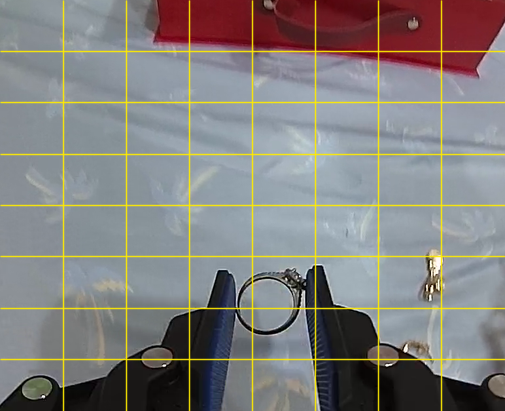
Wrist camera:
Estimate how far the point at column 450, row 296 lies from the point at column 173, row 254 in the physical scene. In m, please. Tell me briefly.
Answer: They're about 0.159 meters apart.
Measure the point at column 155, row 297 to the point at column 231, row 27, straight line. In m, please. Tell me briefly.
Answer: Approximately 0.240 meters.
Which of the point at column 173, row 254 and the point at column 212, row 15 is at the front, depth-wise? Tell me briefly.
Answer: The point at column 173, row 254, I think.
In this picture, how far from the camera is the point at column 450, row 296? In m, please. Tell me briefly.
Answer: It's 0.211 meters away.
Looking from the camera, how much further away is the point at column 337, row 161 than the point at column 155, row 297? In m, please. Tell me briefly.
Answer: Estimated 0.063 meters.
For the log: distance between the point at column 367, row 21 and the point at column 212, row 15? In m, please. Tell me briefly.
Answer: I'd say 0.135 meters.
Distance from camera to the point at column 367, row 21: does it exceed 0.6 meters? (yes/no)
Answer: no
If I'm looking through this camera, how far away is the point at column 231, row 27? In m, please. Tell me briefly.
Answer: Somewhere near 0.326 meters.
